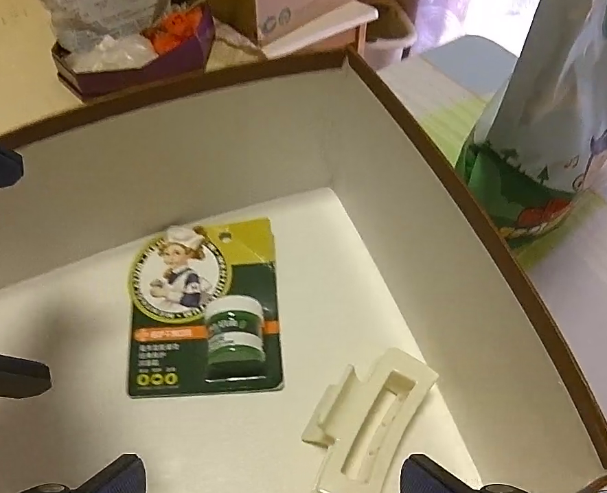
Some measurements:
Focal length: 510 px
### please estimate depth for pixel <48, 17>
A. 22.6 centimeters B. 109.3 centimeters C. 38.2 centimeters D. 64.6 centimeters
B.

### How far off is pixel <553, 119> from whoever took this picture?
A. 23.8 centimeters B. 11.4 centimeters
A.

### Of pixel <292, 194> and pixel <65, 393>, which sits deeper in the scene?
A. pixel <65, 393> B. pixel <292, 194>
B.

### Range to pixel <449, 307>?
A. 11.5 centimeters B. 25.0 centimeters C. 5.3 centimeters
B.

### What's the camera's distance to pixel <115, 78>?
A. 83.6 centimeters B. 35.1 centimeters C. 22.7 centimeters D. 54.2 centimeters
A.

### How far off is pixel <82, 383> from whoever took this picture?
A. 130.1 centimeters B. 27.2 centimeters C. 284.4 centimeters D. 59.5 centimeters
B.

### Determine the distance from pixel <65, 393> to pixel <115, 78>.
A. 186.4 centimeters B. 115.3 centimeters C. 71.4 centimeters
C.

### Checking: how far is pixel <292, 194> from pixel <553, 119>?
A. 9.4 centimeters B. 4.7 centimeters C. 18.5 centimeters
C.

